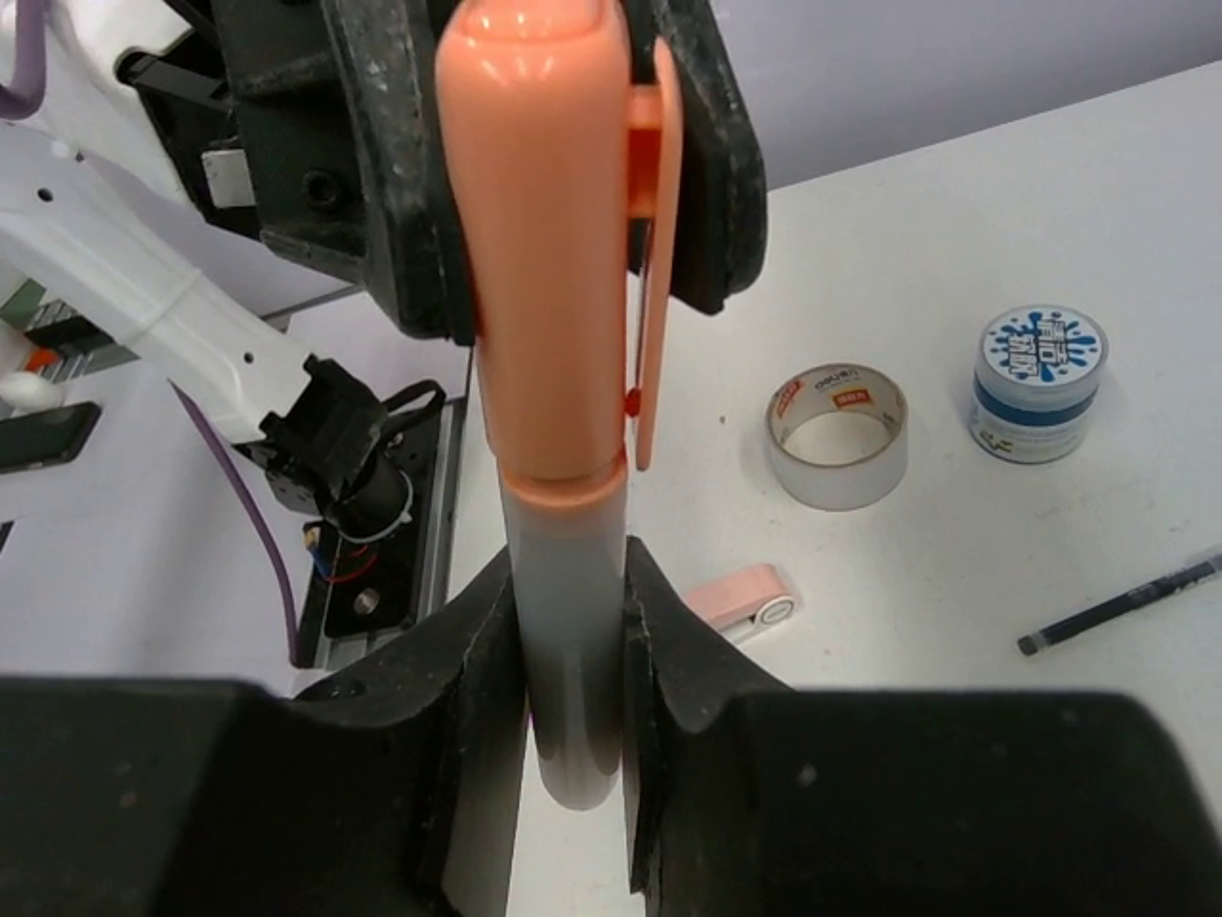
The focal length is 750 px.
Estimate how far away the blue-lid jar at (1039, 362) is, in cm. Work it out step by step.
Physical size ≈ 9.1 cm
Opposite edges: (1015, 462), (1054, 306)
Size in the image = √((1054 − 1015)² + (462 − 306)²) = 161 px
Depth = focal length × physical size ÷ size in the image = 750 × 9.1 ÷ 161 = 42.4 cm
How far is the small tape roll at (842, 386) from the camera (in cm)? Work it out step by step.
Physical size ≈ 9.5 cm
Opposite edges: (836, 363), (836, 509)
Size in the image = 509 − 363 = 146 px
Depth = focal length × physical size ÷ size in the image = 750 × 9.5 ÷ 146 = 48.8 cm
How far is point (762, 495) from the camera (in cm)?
49.2
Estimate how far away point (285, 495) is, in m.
0.496
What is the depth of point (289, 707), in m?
0.038
